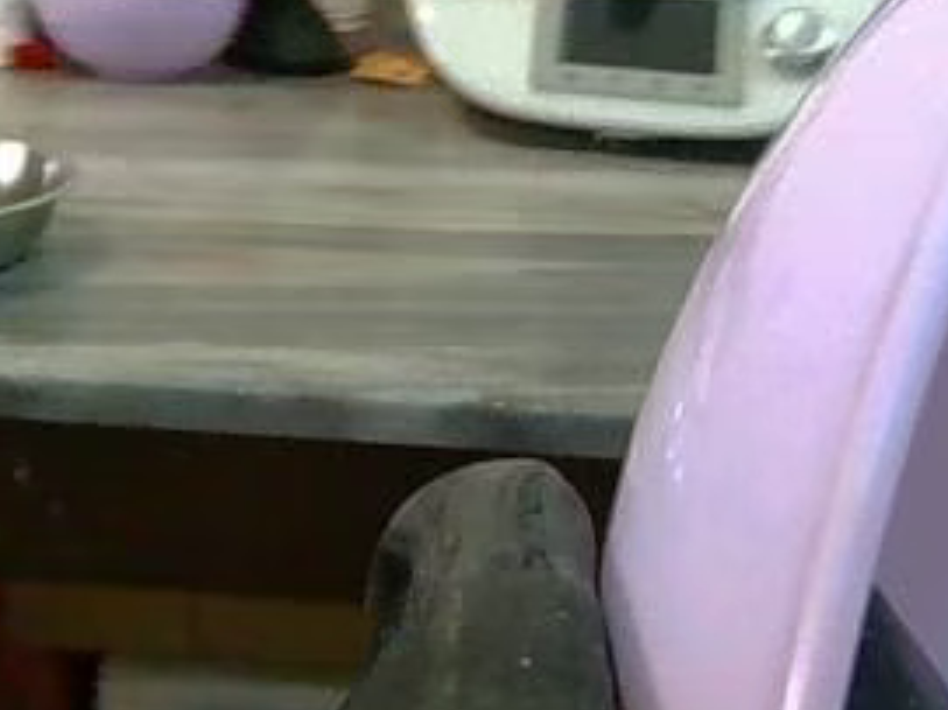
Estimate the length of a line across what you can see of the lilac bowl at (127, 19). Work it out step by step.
Real size ~ 12.6 cm
Opposite edges: (40, 19), (239, 19)
Apparent size = 239 - 40 = 199 px
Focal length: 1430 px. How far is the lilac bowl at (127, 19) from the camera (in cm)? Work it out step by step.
Distance = focal length * real size / apparent size = 1430 * 12.6 / 199 = 90.5 cm
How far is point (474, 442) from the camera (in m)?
0.459
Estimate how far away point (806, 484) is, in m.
0.061
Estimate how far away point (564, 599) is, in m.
0.075
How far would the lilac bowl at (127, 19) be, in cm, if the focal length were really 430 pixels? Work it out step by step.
Distance = focal length * real size / apparent size = 430 * 12.6 / 199 = 27.2 cm
